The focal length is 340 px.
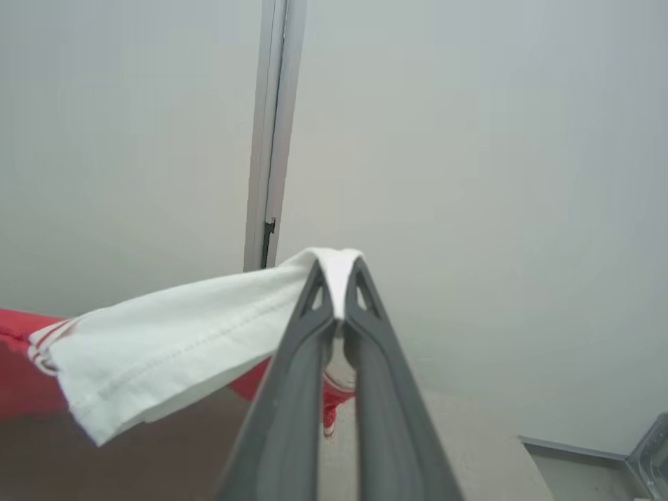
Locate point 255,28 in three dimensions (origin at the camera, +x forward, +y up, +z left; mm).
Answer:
(573, 381, 134)

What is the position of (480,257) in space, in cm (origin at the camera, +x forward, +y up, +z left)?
(68.3, -1.3, -29.9)

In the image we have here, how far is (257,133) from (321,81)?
150 millimetres

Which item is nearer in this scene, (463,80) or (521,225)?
(463,80)

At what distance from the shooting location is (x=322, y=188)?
0.656 meters

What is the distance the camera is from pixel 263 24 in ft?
1.861

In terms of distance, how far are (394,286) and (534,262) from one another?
28.7 cm

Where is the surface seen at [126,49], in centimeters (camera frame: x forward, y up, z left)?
(59.1, 35.6, 36.7)

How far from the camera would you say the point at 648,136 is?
57.7cm

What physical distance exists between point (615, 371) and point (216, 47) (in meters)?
1.077

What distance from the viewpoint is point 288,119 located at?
0.618 meters

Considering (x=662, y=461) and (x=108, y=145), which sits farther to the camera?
(x=662, y=461)

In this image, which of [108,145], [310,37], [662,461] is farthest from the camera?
[662,461]

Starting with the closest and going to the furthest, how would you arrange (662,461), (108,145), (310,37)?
(310,37) → (108,145) → (662,461)

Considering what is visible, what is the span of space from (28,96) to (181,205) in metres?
0.344

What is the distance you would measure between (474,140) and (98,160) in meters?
0.716

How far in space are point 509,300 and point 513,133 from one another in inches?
13.45

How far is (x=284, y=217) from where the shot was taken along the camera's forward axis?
26.84 inches

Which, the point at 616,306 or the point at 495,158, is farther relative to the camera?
the point at 616,306

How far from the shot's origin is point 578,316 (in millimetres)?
711

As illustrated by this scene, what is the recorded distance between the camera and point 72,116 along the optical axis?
633 mm

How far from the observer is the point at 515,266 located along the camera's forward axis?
2.241 feet

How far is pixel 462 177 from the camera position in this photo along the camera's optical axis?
2.071 ft
